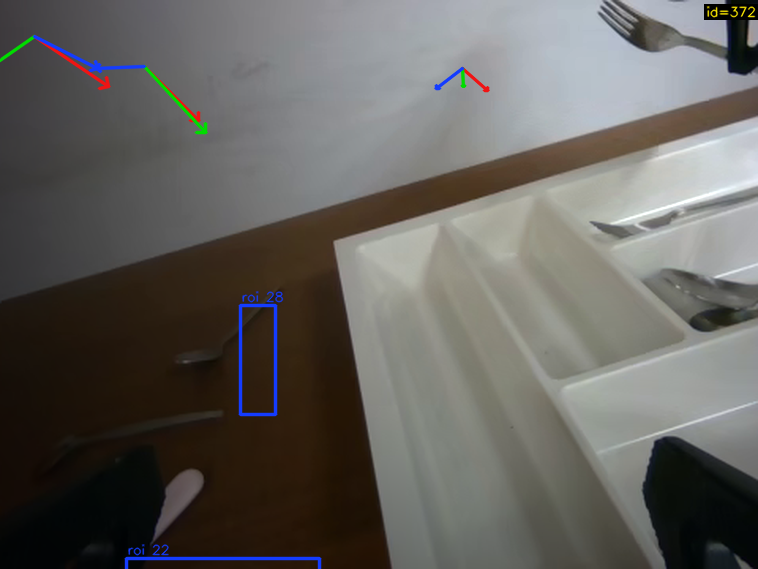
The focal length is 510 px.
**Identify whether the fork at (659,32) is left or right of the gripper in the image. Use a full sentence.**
With the gripper as reference, the fork at (659,32) sits to the right.

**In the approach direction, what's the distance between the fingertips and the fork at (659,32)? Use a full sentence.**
The gripper's remaining advance to be level with the fork at (659,32) is 0.348 metres.

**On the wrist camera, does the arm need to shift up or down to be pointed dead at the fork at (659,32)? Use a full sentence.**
Per the wrist feed, pointing the jaws at the fork at (659,32) needs a move up.

